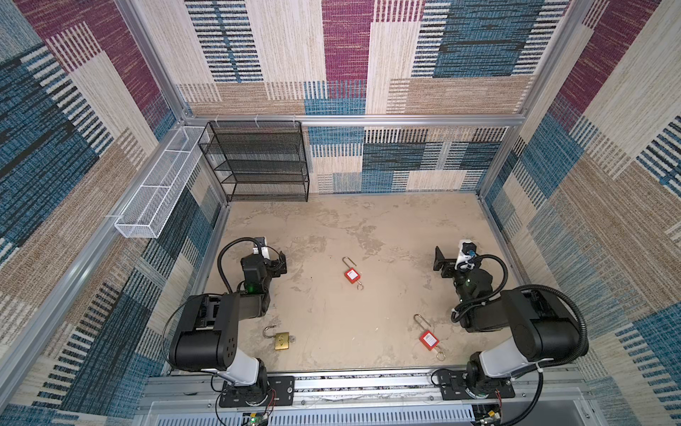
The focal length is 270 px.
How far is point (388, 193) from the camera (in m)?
1.291
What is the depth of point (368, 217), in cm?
115.6
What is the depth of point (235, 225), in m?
1.135
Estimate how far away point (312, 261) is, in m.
1.021
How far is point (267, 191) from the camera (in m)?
1.246
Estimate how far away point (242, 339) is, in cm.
82.9
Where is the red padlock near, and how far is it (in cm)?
(428, 339), 81.5 cm
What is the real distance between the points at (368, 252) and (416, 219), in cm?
27.4
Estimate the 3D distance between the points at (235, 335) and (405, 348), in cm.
53.3
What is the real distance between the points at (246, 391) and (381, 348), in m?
0.388
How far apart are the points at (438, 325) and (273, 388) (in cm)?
52.6
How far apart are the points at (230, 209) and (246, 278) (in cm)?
57.8
